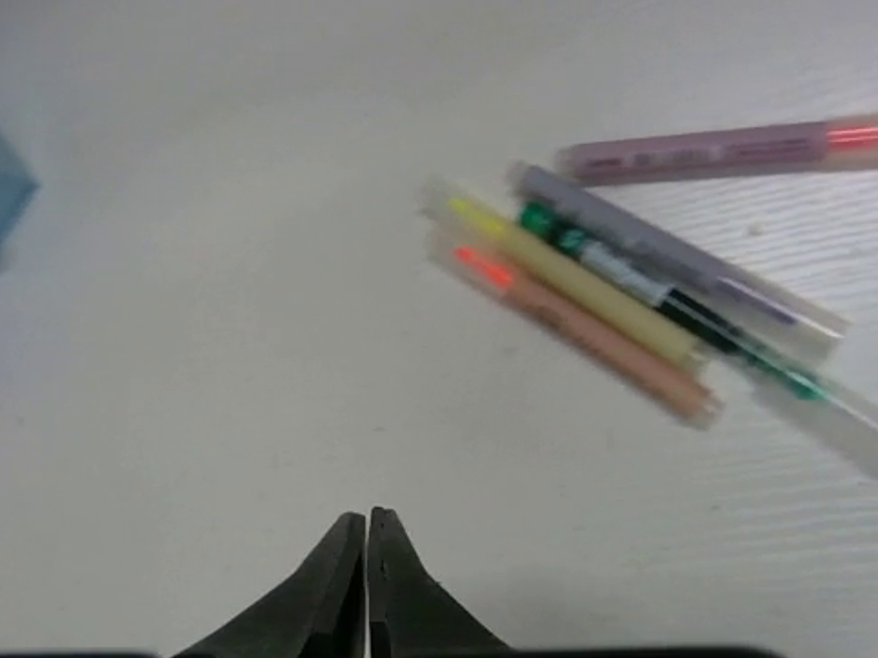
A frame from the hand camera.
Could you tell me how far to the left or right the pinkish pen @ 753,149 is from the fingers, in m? Should be 0.115 m to the right.
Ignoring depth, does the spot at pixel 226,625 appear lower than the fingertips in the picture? Yes.
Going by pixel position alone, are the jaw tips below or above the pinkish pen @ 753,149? The jaw tips appear below the pinkish pen @ 753,149 in the frame.
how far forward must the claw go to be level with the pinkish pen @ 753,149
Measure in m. Approx. 0.124 m.
